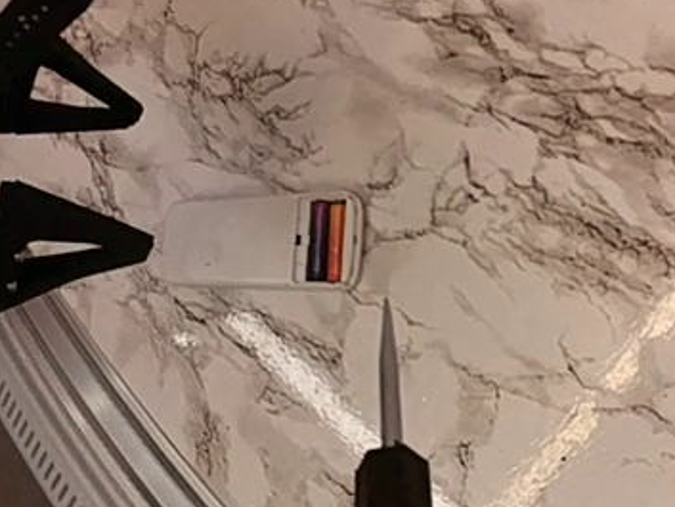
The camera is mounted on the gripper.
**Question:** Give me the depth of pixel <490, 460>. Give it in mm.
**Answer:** 313 mm

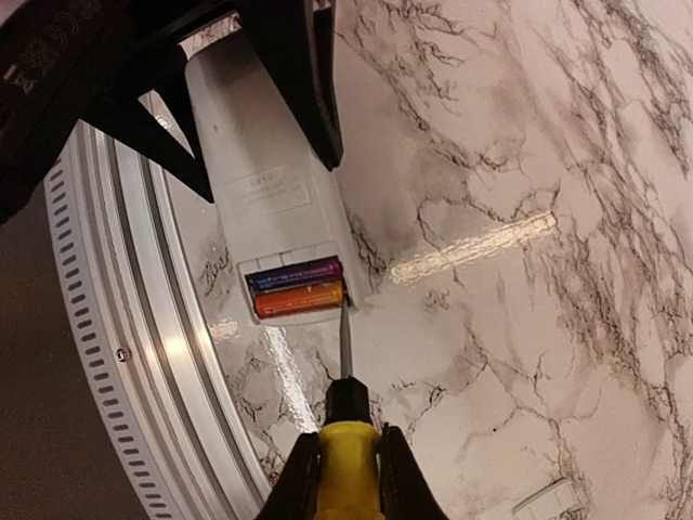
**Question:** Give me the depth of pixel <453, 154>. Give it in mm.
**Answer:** 223 mm

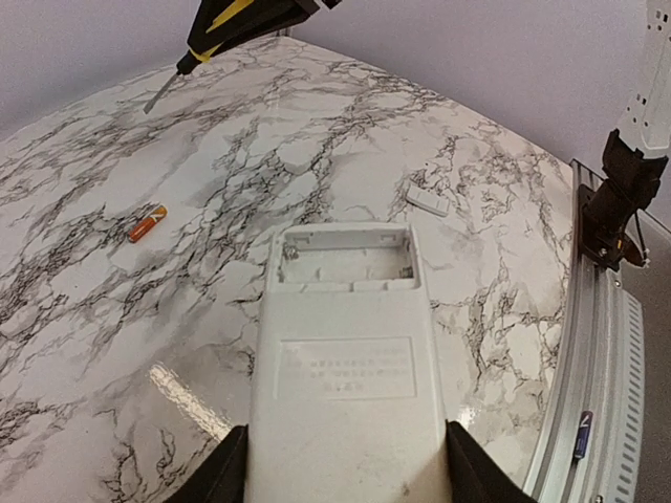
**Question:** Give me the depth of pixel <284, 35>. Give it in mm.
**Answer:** 748 mm

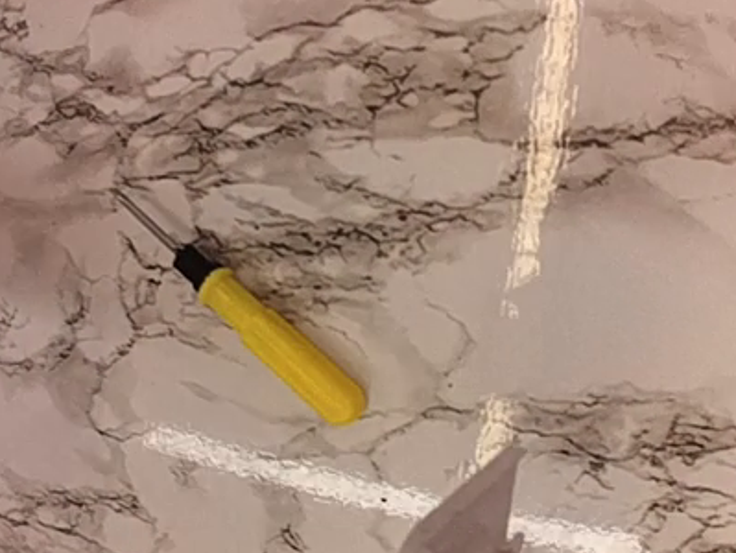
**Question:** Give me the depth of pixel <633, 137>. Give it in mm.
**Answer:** 218 mm

